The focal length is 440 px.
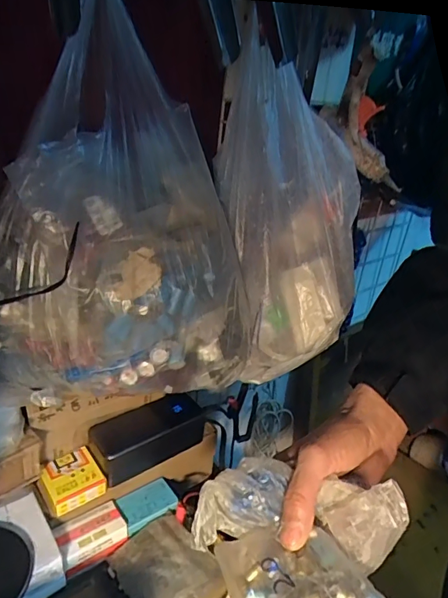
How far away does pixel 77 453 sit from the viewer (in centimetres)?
48.8

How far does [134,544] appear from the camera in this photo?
0.45m

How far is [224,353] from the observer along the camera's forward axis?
394 mm

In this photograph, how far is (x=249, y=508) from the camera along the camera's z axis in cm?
32.1

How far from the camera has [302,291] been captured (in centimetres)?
46.9

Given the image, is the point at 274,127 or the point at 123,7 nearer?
the point at 123,7

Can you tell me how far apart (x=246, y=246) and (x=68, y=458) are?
0.998 feet

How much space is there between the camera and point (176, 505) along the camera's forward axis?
0.49 meters

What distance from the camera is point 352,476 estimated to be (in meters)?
0.35

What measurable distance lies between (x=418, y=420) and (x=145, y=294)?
0.27m

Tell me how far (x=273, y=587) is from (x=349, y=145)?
42.7cm

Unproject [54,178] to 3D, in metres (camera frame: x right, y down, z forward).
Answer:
(-0.123, -0.087, 0.317)

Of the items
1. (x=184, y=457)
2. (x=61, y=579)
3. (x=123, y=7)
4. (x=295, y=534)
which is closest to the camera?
(x=295, y=534)

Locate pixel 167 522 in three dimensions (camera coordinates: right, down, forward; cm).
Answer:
(-6.1, 24.3, 48.0)

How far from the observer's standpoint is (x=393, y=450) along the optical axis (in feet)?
1.23

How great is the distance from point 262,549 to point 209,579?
16.6 cm

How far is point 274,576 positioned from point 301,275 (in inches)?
11.23

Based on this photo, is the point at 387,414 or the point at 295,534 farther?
the point at 387,414

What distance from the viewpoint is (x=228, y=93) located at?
0.49m

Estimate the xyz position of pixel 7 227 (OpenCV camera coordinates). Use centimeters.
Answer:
(-17.8, -5.9, 36.0)

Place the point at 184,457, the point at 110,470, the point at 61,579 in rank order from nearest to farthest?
the point at 61,579, the point at 110,470, the point at 184,457

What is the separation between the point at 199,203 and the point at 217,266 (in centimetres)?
5.6

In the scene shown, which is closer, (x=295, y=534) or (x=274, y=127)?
(x=295, y=534)
